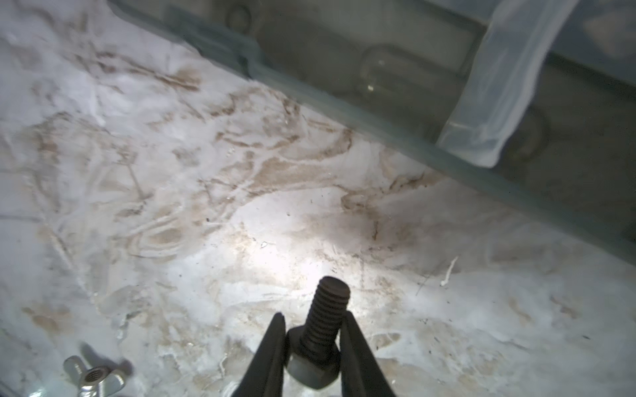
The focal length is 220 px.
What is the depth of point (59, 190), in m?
0.171
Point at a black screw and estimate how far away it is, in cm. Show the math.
Location: (328, 310)
Edges: (308, 314), (341, 325)
Size in pixels = √((341 − 308)² + (325 − 314)²) = 35 px
True size ≈ 1.3 cm
Depth = focal length × true size ÷ size in pixels = 220 × 1.3 ÷ 35 = 8.2 cm
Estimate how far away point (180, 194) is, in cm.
15.1
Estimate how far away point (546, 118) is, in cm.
10.5
